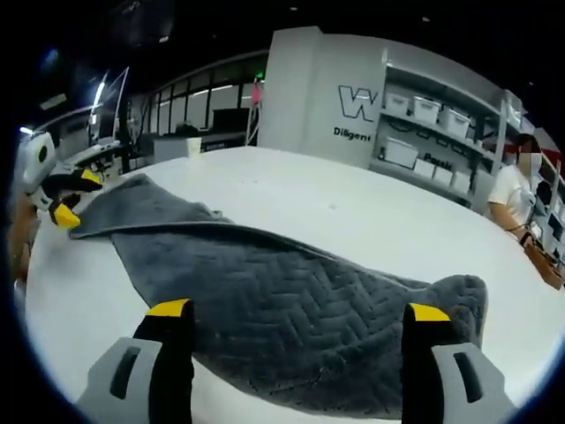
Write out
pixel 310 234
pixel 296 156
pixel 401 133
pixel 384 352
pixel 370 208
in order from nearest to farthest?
pixel 384 352 → pixel 310 234 → pixel 370 208 → pixel 296 156 → pixel 401 133

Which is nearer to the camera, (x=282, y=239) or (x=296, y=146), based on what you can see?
(x=282, y=239)

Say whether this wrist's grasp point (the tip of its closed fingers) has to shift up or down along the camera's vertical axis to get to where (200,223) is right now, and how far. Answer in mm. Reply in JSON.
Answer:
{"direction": "up", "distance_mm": 51}

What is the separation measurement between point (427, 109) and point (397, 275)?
6.367 feet

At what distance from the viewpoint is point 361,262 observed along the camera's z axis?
0.230 meters

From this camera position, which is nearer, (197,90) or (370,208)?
(370,208)

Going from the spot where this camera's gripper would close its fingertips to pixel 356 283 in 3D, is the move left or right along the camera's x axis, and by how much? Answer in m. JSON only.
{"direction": "right", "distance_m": 0.057}

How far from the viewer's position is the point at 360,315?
0.151m

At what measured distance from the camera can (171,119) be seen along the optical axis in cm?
400.4

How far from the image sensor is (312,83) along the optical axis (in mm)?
2095

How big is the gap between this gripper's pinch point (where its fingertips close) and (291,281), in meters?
0.054

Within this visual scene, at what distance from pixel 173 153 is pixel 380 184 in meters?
2.411

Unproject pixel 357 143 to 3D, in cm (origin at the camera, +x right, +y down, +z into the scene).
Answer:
(86.5, -103.2, 227.3)

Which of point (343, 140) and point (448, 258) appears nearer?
point (448, 258)

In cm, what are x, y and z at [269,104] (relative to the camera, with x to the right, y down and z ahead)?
(-33.6, -167.1, 232.7)

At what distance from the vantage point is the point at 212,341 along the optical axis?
0.112 metres

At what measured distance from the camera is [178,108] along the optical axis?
3762mm

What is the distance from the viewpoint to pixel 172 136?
199.1 centimetres

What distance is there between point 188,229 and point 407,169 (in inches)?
82.88

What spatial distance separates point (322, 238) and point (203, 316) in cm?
19.5

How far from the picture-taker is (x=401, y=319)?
0.143m

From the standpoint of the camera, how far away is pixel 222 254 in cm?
19.9

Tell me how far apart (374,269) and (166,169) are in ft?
2.191

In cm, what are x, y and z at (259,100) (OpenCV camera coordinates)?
(-47.2, -171.9, 226.0)

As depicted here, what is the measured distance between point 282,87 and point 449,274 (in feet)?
9.150

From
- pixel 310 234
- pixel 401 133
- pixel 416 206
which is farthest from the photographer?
pixel 401 133

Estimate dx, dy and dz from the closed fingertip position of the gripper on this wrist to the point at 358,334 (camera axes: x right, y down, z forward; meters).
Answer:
(0.045, 0.042, 0.004)
